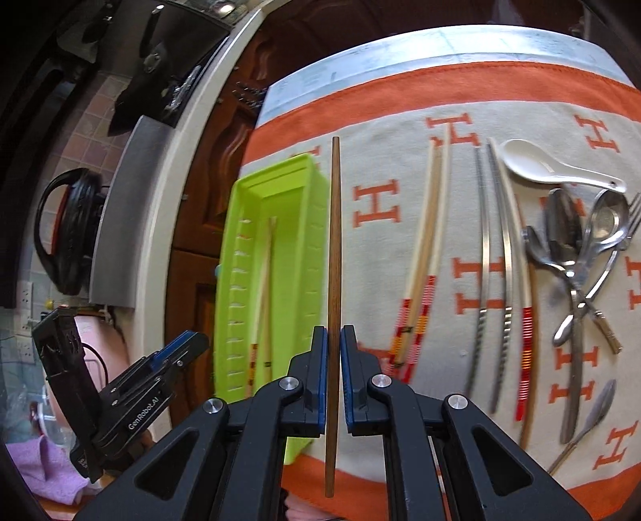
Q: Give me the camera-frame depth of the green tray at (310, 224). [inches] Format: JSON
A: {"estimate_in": 8.4}
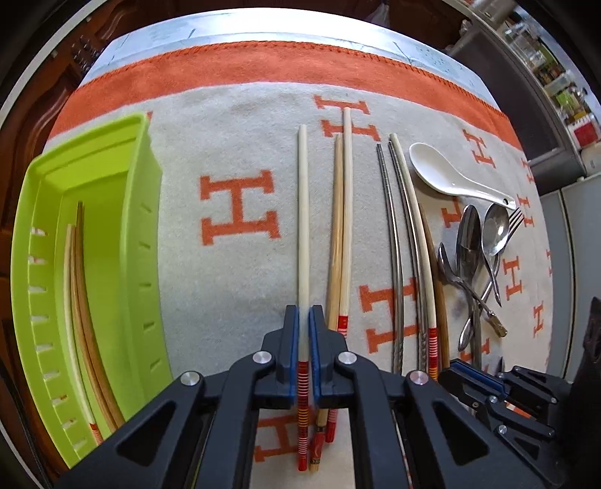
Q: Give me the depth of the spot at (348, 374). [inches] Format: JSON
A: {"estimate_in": 2.9}
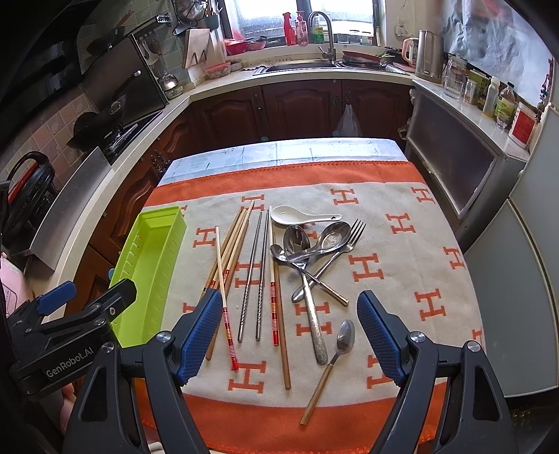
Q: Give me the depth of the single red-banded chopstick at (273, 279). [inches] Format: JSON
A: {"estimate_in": 11.9}
